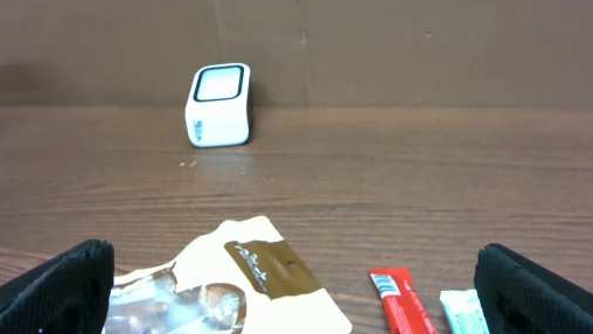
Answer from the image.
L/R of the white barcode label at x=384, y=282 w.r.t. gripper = right
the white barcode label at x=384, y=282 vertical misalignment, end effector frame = 17.1 cm down
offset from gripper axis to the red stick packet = 7.8 cm to the right; 16.3 cm down
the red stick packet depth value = 26.4 cm
